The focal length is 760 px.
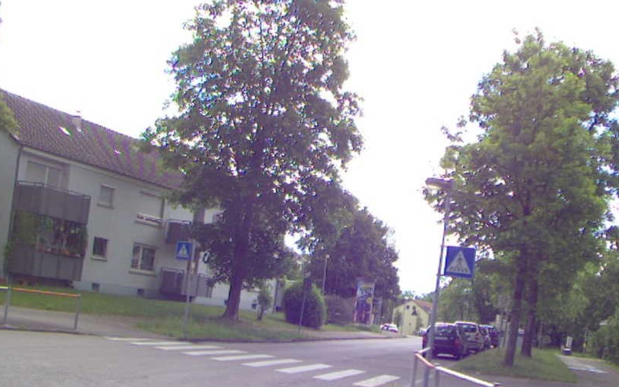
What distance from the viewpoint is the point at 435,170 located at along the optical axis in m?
25.3

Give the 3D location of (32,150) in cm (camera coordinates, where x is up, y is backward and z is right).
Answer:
(176, -3543, -1240)

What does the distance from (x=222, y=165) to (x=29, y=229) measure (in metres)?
10.0

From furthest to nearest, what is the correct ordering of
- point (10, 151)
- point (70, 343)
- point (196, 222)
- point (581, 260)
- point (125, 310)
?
1. point (196, 222)
2. point (10, 151)
3. point (125, 310)
4. point (581, 260)
5. point (70, 343)

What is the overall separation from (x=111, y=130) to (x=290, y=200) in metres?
13.5

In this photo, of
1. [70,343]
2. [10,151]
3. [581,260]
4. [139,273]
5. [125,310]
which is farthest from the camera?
[139,273]

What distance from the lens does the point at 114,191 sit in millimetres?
39772

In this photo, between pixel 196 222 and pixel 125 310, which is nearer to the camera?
pixel 125 310

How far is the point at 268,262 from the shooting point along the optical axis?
3589 centimetres

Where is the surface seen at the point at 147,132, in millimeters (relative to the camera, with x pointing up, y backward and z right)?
(2548, -35754, -7349)

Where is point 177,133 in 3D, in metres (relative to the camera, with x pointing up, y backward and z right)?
(2.46, -34.87, -5.85)

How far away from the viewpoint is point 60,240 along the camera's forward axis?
121 ft

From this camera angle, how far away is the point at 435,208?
82.5 ft

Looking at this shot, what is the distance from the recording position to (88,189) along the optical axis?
38.3 m

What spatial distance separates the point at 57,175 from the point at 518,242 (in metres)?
23.9

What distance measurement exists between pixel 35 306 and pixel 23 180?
9286 mm

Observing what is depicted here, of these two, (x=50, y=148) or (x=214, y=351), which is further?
(x=50, y=148)

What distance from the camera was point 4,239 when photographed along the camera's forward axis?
3440 cm

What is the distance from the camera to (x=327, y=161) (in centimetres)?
3626

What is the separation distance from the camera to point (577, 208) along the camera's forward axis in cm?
2282

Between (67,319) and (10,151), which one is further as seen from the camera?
(10,151)

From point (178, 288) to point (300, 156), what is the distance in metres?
12.8

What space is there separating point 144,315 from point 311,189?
9.27m
